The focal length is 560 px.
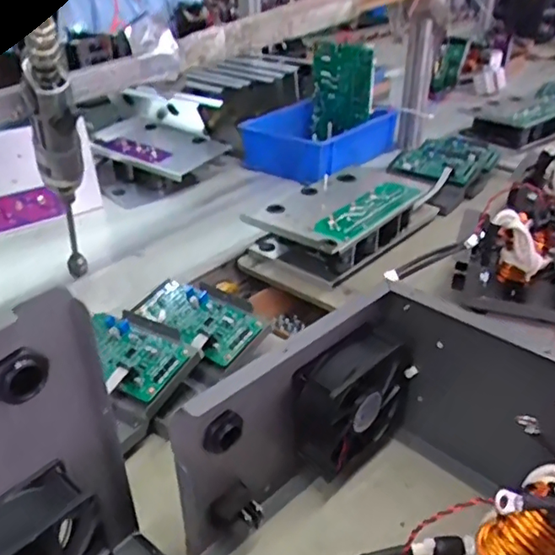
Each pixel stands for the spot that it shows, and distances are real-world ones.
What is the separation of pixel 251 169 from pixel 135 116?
0.856 ft

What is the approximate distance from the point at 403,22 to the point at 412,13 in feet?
0.134

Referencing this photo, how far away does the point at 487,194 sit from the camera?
1064mm

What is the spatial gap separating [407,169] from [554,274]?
0.386 m

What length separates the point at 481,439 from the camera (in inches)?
18.09

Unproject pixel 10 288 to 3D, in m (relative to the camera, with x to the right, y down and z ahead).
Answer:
(-0.363, 0.014, 0.757)

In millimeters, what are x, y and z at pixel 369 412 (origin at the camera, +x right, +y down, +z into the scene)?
(72, 105, 433)

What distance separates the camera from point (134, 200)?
3.395ft

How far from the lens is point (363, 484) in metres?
0.455

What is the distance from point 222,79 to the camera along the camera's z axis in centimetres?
112.5

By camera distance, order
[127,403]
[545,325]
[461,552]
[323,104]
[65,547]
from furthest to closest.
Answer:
1. [323,104]
2. [545,325]
3. [127,403]
4. [461,552]
5. [65,547]

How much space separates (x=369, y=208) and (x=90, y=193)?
0.470 m

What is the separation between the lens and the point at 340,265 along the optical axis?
72.9cm

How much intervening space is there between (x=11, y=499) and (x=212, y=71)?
3.269 ft

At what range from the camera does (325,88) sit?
3.662ft

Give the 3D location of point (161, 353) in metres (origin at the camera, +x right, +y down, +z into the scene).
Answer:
(-0.110, 0.072, 0.525)

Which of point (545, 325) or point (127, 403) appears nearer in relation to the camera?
point (127, 403)

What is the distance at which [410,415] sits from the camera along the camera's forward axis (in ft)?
1.629

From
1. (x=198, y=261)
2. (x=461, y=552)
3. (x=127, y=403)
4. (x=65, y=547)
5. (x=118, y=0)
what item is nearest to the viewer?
(x=65, y=547)

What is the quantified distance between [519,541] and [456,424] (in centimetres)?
14.3

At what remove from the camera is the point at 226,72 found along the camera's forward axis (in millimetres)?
1142

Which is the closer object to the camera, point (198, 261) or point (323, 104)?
point (198, 261)

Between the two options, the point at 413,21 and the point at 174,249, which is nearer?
the point at 174,249
